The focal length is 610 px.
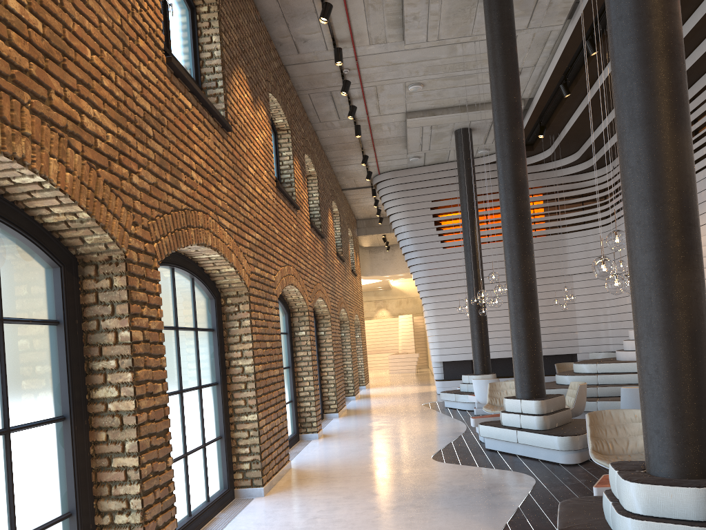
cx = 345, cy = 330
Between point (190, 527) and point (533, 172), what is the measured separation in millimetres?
13281

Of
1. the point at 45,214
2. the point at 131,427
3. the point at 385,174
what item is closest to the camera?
the point at 45,214

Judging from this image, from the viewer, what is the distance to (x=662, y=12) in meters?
3.28

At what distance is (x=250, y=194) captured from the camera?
22.9 ft

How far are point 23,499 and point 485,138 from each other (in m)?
12.8

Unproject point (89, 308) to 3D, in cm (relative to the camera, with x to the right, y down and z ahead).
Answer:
(-159, -14, 378)

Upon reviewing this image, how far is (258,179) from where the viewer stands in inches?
294

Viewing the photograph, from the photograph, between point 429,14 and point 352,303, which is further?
point 352,303

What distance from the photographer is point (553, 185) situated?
1559 cm

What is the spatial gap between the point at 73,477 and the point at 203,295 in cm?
294

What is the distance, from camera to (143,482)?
12.4 feet

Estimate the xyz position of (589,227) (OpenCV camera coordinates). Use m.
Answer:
(5.97, -2.54, 14.93)

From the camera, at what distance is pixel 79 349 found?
374 cm

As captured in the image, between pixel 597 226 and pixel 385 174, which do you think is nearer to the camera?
pixel 597 226

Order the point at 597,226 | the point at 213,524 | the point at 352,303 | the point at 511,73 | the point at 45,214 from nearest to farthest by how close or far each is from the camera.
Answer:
1. the point at 45,214
2. the point at 213,524
3. the point at 511,73
4. the point at 597,226
5. the point at 352,303

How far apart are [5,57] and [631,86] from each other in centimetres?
318

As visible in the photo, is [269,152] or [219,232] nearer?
[219,232]

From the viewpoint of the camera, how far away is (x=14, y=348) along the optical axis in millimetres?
3217

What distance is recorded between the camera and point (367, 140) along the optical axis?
45.3ft

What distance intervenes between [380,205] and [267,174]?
13.0m

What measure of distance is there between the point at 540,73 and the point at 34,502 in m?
10.8

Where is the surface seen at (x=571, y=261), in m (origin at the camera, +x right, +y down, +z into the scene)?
(5.64, -1.74, 15.21)

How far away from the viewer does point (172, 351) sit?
5319 millimetres
